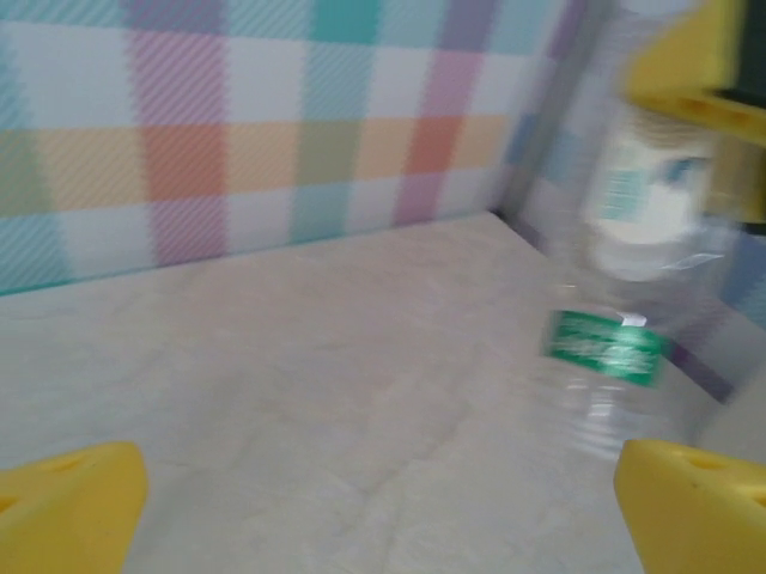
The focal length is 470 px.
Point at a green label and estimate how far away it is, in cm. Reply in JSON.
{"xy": [605, 348], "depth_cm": 16.6}
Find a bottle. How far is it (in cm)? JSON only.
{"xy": [634, 191], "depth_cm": 16.0}
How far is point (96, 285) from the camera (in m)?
0.513
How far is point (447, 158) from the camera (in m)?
0.720
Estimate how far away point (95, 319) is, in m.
0.477
